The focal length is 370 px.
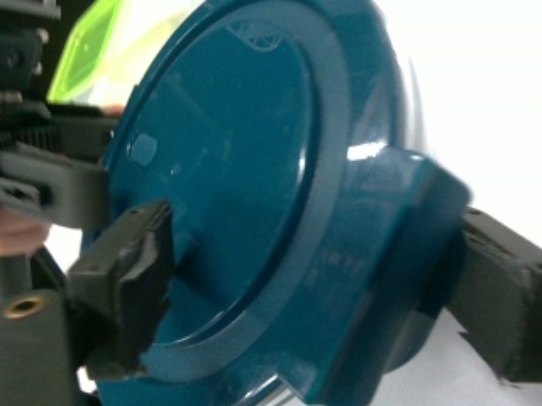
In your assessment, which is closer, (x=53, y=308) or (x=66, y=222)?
(x=53, y=308)

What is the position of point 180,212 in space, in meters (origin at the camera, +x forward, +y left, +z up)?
(0.112, 0.028, -0.003)

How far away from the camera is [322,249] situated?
0.063 metres

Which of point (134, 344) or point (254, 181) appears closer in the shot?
point (134, 344)

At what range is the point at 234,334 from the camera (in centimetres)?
7.2

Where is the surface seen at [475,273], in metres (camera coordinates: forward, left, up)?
(0.073, -0.041, -0.014)

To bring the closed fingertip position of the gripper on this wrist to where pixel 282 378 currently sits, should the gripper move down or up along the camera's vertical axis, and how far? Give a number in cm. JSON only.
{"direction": "down", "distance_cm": 2.8}

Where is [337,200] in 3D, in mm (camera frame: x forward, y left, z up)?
(63, -11, 0)

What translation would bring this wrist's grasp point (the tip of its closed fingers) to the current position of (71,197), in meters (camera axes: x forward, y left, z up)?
(0.014, 0.077, 0.008)

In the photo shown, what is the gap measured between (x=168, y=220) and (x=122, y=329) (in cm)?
2.9

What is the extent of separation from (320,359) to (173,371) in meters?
0.036

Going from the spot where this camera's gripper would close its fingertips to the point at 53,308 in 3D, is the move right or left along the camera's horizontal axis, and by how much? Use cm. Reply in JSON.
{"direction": "left", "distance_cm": 4.4}

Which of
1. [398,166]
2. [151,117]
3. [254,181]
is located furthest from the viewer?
[151,117]

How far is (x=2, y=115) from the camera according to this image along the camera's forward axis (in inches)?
6.98

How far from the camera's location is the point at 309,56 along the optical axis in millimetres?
78

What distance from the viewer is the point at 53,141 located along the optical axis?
0.192 m

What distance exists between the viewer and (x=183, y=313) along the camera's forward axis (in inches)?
3.38

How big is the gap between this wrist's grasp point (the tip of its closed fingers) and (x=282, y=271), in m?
0.045

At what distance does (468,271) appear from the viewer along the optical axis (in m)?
0.075

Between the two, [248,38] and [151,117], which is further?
[151,117]

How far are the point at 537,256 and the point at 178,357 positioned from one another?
76 millimetres

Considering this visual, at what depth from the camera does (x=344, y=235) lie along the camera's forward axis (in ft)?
0.200

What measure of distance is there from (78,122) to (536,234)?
207 mm

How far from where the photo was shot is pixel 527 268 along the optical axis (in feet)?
0.205

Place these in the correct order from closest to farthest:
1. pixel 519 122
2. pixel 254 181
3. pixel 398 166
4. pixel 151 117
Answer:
pixel 398 166 < pixel 254 181 < pixel 519 122 < pixel 151 117

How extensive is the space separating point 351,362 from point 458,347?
0.066 meters
